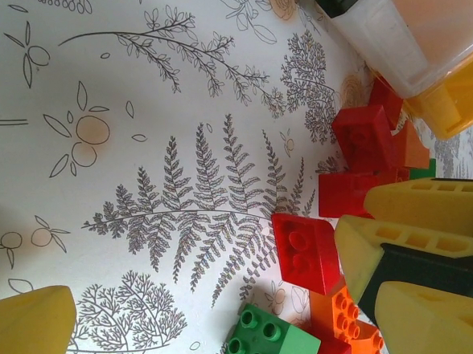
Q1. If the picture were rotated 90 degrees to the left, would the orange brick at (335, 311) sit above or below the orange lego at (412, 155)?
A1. Below

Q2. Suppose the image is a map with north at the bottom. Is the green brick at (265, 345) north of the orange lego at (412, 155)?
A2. Yes

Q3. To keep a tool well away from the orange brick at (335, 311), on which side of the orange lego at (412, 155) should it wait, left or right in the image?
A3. Right

